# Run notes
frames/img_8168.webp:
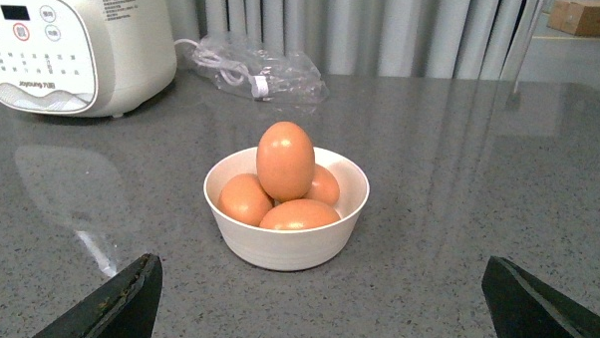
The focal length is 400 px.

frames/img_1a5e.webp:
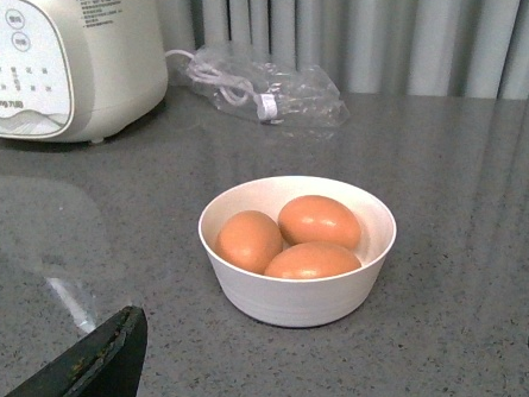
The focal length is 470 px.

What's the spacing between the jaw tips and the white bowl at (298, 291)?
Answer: 14.4 cm
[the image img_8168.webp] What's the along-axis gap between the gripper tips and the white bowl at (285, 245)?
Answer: 11.8 cm
